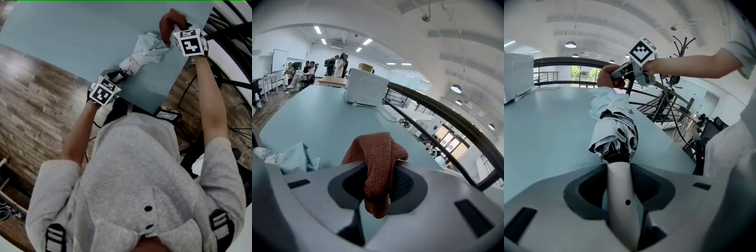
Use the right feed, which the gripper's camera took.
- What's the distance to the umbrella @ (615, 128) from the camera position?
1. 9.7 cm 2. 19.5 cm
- 1
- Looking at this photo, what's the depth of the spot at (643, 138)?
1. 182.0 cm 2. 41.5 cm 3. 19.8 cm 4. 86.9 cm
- 3
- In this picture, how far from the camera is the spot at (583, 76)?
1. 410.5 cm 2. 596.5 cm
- 1
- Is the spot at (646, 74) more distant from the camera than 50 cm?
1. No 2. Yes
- 1
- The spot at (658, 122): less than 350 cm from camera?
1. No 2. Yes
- 2
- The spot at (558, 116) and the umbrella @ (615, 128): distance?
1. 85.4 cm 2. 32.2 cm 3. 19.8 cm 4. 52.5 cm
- 3
